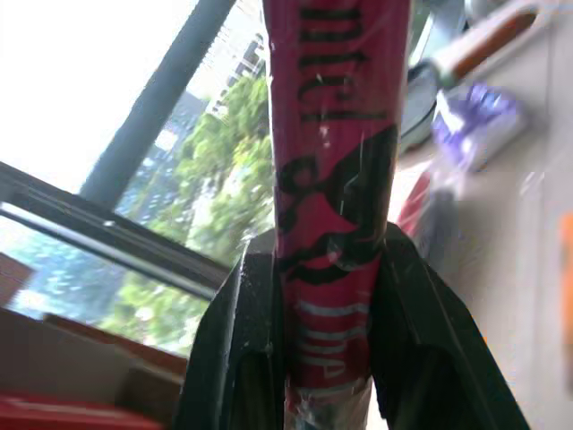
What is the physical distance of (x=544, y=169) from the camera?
36.2 cm

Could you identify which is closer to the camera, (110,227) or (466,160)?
(466,160)

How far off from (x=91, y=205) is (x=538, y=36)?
87.9cm

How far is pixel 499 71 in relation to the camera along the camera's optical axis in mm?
498

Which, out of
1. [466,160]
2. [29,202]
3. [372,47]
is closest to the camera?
[372,47]

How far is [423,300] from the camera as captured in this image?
0.198 feet

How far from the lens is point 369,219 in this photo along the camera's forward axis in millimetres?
60

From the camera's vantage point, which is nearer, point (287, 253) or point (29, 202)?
point (287, 253)

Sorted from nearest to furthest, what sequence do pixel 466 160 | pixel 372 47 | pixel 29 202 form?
pixel 372 47 < pixel 466 160 < pixel 29 202

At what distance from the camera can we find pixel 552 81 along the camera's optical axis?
0.412 meters

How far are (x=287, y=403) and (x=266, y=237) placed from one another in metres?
0.036

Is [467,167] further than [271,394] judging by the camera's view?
Yes

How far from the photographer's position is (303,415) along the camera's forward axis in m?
0.076

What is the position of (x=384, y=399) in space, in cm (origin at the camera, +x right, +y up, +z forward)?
(1.9, -3.5, 6.7)

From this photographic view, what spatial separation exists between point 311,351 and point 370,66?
52 mm

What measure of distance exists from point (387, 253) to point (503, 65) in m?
0.561

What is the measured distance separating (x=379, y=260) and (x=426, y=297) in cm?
1.1

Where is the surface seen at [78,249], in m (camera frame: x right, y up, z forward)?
(-0.481, -0.076, 0.808)

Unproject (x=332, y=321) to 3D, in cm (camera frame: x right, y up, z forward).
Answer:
(0.8, -1.9, 6.5)

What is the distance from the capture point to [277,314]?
0.060 m

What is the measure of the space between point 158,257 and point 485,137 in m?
0.732

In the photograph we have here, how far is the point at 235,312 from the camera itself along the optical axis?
0.060m

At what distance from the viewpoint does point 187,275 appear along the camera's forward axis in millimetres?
884
